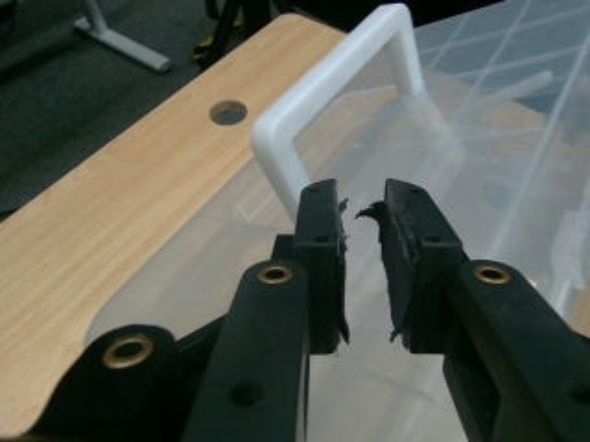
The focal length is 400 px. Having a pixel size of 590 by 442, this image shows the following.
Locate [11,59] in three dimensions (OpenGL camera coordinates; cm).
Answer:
(-111.2, 63.9, -168.4)

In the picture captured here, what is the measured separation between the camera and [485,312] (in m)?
0.06

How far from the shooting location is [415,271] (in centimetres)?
8.2

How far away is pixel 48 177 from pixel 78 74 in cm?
51.6

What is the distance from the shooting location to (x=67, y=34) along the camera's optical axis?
5.816 ft

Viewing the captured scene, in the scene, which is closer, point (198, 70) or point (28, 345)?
point (28, 345)

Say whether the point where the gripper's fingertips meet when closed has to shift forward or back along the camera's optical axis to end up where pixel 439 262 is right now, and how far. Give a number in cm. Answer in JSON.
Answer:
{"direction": "back", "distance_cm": 2.6}

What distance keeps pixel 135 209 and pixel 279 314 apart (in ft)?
1.42

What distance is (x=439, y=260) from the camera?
0.263 feet

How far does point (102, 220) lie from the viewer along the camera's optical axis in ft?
1.49

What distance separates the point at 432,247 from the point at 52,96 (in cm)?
180.6

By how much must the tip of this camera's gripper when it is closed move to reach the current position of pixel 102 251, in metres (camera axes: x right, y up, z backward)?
(-0.213, -0.036, -0.327)

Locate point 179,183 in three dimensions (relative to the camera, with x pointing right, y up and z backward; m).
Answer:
(-0.132, 0.044, -0.480)

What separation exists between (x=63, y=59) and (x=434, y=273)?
6.471 ft

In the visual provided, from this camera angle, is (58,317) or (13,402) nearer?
(13,402)

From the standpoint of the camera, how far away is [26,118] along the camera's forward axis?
150.0 cm

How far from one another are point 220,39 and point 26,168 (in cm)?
79.7

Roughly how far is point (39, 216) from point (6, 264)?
59 millimetres

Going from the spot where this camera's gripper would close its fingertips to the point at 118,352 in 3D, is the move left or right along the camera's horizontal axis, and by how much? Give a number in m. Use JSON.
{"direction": "left", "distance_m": 0.041}

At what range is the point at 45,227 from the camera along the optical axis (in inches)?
17.79

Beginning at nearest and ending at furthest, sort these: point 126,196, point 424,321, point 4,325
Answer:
1. point 424,321
2. point 4,325
3. point 126,196

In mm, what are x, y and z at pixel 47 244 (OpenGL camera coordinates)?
(-257, -24, -440)

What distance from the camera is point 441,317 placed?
3.30 inches

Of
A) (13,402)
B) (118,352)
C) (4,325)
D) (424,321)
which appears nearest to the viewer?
(118,352)

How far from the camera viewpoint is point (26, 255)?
0.43m

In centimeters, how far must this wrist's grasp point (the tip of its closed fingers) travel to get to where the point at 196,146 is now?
43.6

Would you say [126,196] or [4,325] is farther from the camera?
[126,196]
